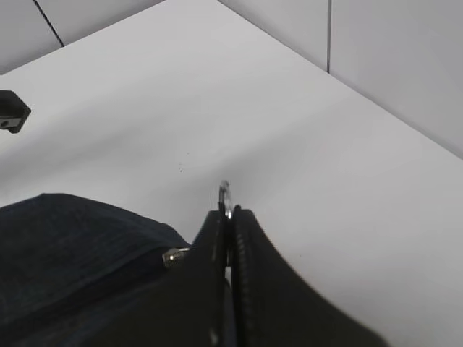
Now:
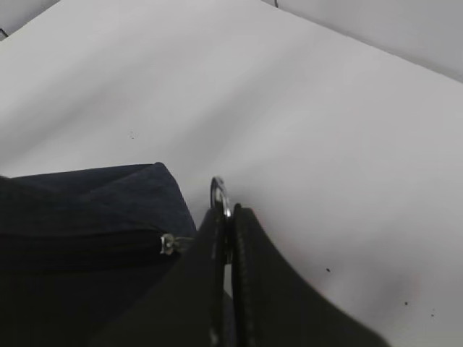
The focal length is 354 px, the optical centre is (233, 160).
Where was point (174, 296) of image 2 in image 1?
on the gripper
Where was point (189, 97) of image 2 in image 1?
[237, 153]
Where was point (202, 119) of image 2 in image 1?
[249, 177]
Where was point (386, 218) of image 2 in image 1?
[415, 308]
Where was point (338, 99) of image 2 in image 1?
[378, 184]
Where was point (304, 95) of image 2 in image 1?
[346, 173]
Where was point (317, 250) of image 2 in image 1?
hidden
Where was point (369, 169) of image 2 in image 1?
[402, 257]
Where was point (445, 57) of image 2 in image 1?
out of view
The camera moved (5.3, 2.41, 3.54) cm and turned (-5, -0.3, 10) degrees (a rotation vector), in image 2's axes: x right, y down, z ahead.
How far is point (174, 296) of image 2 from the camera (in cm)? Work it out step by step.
In image 1: it moves with the camera, so can't triangulate
Estimated depth ≈ 7.1 cm
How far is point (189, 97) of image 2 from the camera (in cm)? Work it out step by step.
In image 1: (237, 153)
Lens distortion: small
With the camera's turn undone = (237, 153) rotated by (5, 0.3, -10) degrees = (235, 121)
Shift in x = 235 - 189 = 46 px
Pixels from centre = 235 - 233 = 2 px
Depth = (focal length × move right - pixels from centre × move ahead) / shift = (354 × 5.3 - 2 × 3.54) / 46 = (1876.2 - 7.08) / 46 = 1869.12 / 46 = 40.6 cm
